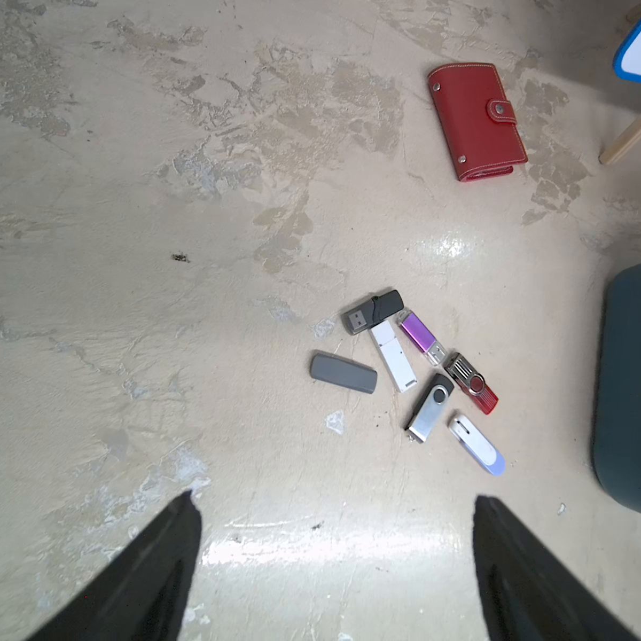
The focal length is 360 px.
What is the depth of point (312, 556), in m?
0.262
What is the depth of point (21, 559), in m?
0.217
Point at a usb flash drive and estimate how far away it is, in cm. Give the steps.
Pixel: (415, 328)
Endpoints: (404, 315), (442, 361)
Size in pixels = sqrt((442 - 404)^2 + (361 - 315)^2) = 60 px
True size: about 5.0 cm
Depth = focal length * true size / size in pixels = 360 * 5.0 / 60 = 30.0 cm
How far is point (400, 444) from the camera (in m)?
0.294
